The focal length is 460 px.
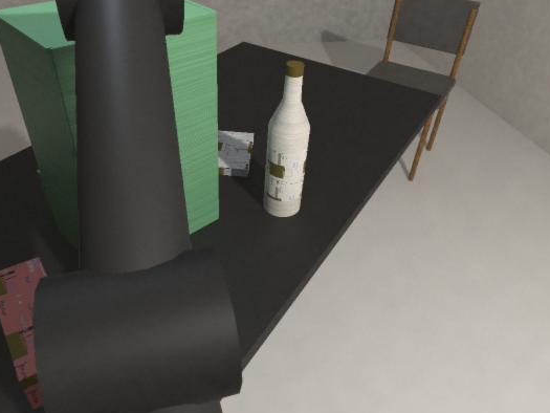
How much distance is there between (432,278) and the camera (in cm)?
199.6

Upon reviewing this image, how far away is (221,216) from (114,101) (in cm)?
59.3

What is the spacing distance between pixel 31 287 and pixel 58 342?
1.568 feet

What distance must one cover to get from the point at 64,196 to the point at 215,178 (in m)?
0.26

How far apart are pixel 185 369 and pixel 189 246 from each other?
0.09 m

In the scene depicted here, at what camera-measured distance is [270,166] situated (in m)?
0.86

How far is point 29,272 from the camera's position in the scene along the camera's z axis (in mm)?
679

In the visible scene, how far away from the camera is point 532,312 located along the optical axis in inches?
74.22

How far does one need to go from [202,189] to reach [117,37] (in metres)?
0.49

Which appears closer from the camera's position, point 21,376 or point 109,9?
point 109,9

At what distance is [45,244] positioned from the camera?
2.690 feet

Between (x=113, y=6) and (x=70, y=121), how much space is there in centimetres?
25.6

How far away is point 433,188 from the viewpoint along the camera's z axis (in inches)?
99.28

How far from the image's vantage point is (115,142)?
0.32 metres

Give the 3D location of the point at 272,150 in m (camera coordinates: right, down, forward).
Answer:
(-0.004, -0.102, 0.841)

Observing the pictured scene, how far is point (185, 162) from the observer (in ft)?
2.52

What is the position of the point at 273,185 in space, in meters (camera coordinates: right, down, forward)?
(-0.002, -0.041, 0.883)

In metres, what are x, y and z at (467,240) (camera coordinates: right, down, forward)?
(0.913, 0.161, 2.204)

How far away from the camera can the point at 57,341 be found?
0.798ft
